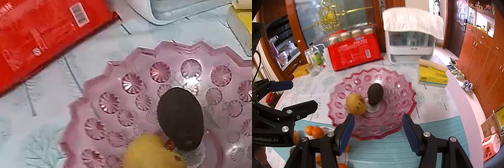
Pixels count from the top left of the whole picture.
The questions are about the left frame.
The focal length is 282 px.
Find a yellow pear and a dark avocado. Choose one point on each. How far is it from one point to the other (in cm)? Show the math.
Yellow pear: at (154, 167), depth: about 28.2 cm
Dark avocado: at (180, 119), depth: about 33.1 cm
Gap across the image: about 6.1 cm
Depth gap = 33.1 - 28.2 = 4.9 cm
Total distance = sqrt(gap across the image^2 + depth gap^2) = sqrt(6.1^2 + 4.9^2) = 7.8 cm
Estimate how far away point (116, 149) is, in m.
0.351
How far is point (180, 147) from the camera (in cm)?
33.5
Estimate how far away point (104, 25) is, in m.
0.546
